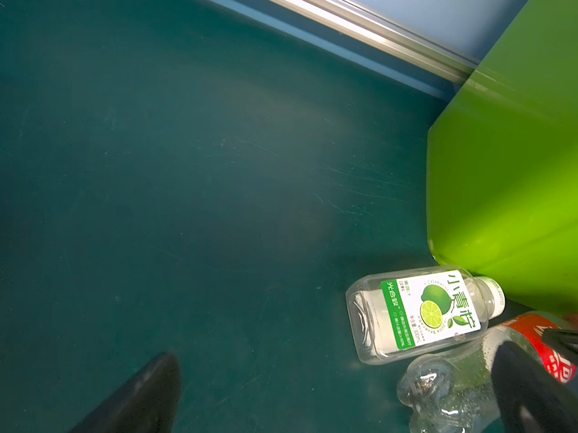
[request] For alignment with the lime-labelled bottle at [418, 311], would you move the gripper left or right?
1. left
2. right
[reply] 2.
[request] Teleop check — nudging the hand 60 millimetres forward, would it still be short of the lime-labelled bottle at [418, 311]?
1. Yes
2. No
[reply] 1.
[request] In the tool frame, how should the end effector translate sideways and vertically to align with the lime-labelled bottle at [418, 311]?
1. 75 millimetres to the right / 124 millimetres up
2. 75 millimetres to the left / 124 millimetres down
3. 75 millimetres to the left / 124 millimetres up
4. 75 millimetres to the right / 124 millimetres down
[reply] 4.
